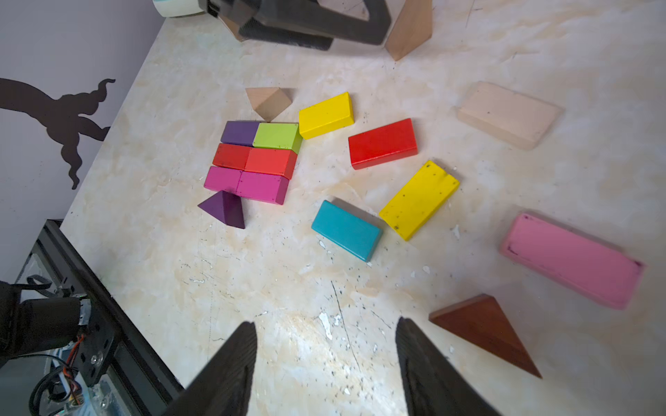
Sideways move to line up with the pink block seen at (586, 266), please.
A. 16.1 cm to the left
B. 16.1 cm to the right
B.
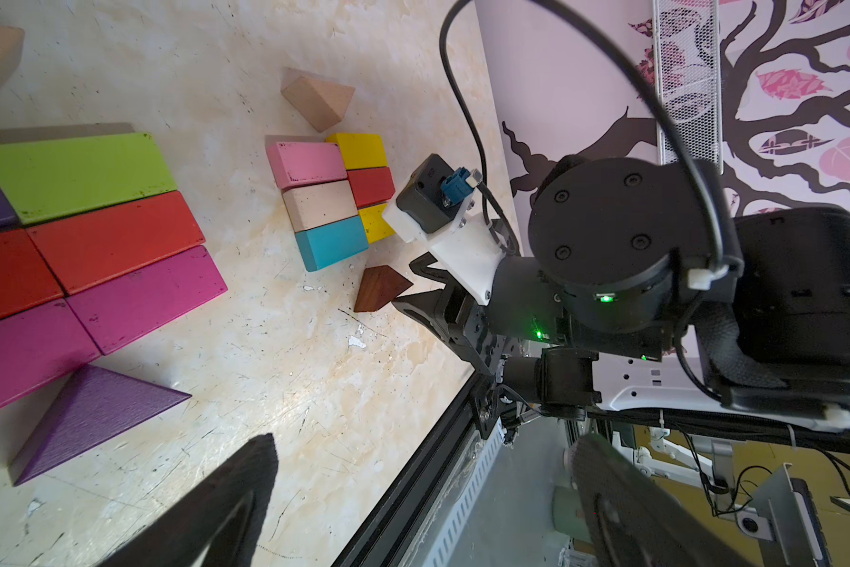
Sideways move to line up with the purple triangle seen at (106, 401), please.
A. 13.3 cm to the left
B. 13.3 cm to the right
A.
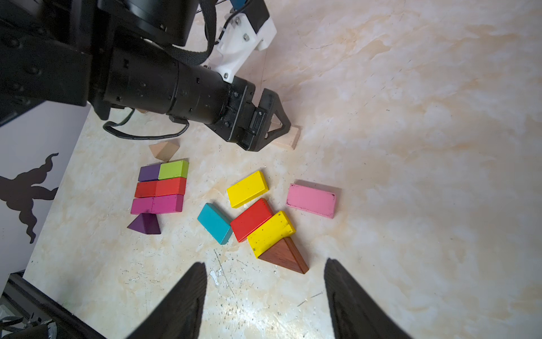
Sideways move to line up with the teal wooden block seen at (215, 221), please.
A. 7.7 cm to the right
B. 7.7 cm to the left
B.
